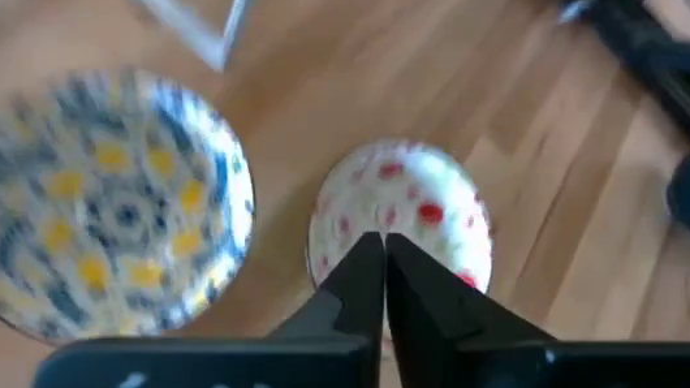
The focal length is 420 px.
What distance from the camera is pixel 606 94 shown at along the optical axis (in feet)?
1.294

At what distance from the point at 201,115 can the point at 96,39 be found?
9.1 centimetres

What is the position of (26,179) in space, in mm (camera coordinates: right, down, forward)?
(-143, -7, 189)

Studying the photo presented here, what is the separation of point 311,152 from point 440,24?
0.158 meters

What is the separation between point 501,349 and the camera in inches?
1.85

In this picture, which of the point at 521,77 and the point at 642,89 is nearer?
the point at 521,77

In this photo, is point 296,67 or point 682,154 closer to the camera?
point 296,67

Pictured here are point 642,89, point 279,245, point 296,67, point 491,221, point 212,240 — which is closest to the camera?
point 212,240

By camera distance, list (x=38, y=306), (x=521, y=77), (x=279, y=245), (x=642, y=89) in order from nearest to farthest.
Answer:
(x=38, y=306) < (x=279, y=245) < (x=521, y=77) < (x=642, y=89)

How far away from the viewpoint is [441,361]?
0.064 m

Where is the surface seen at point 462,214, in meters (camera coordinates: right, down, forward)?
(0.074, 0.013, 0.265)

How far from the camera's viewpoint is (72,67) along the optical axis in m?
0.230

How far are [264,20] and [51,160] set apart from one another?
0.500 feet

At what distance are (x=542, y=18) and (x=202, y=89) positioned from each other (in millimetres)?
311

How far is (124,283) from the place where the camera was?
20.4cm

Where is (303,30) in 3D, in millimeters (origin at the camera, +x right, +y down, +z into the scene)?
(-28, -112, 286)

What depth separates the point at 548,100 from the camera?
0.364m

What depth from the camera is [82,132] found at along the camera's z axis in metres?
0.205

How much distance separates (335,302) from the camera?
0.068 metres

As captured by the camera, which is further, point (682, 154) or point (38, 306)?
point (682, 154)

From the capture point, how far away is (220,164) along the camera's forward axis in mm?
213

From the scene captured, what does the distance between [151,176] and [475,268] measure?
0.648 feet

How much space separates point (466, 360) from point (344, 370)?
27 mm
